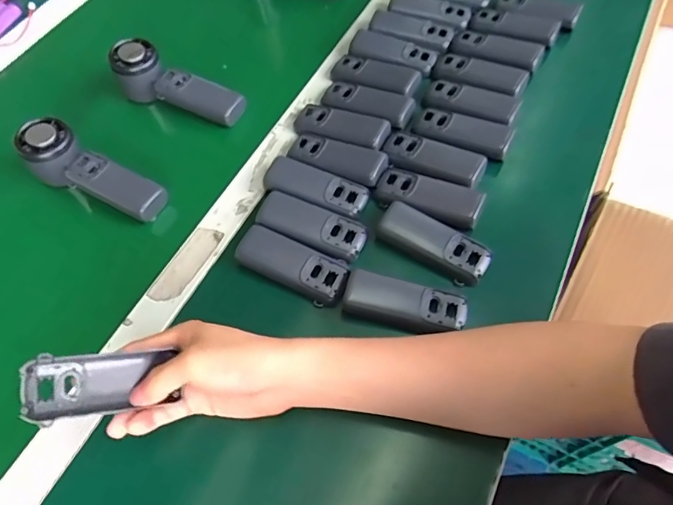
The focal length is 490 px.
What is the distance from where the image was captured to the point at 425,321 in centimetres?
41.7

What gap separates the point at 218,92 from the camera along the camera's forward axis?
568 millimetres

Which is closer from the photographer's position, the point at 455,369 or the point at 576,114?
the point at 455,369

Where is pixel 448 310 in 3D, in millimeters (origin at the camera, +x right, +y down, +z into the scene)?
(96, 50, 423)

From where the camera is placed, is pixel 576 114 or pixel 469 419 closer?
pixel 469 419

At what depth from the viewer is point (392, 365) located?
36.2cm

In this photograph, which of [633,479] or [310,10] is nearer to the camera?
[633,479]

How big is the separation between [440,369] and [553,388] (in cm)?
7.6

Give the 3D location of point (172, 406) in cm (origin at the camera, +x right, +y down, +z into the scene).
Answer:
(-12.5, 11.8, 37.9)

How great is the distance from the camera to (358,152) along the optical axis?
1.691ft

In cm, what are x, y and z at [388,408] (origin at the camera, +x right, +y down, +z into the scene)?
(3.9, 11.6, 36.9)

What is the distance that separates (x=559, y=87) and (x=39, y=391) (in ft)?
2.47

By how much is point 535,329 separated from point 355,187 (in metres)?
0.22

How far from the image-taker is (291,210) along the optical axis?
1.586ft

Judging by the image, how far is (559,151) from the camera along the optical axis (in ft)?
2.89

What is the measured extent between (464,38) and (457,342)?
1.323ft

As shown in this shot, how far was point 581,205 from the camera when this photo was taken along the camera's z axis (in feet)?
3.22

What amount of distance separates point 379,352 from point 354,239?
129 millimetres

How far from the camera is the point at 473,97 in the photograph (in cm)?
54.6

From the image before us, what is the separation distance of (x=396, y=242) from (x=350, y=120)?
162mm

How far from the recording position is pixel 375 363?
1.194ft

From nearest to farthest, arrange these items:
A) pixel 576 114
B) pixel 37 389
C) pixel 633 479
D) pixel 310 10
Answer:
pixel 37 389 < pixel 633 479 < pixel 310 10 < pixel 576 114

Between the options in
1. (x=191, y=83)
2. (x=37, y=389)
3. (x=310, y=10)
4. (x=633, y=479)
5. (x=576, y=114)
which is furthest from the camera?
(x=576, y=114)
